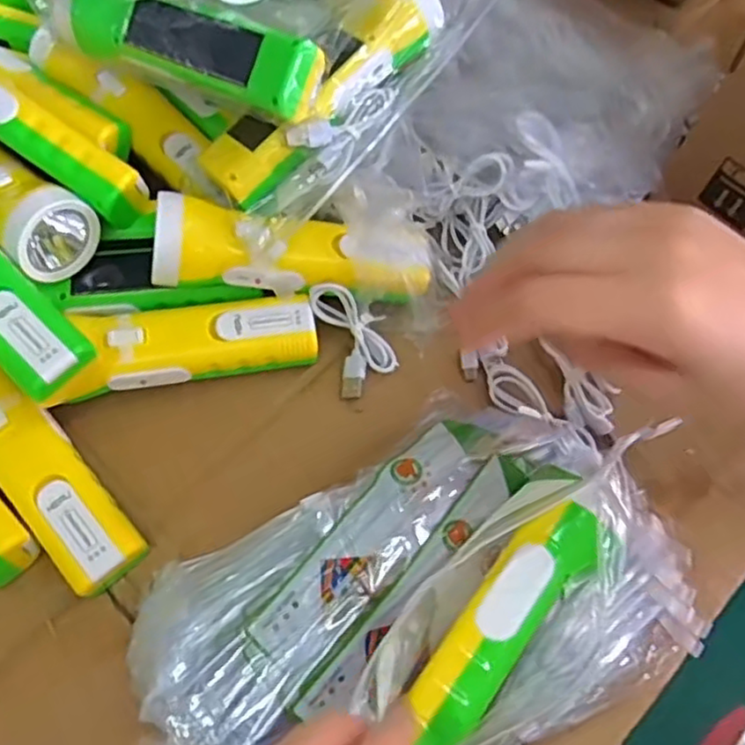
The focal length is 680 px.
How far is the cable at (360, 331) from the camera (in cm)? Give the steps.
Endpoints: (322, 283), (360, 397)
Real span ≈ 7.4 cm
Span in the image = √((360 − 322)² + (397 − 283)²) = 120 px
Distance = focal length × real span / span in the image = 680 × 7.4 / 120 = 41.9 cm
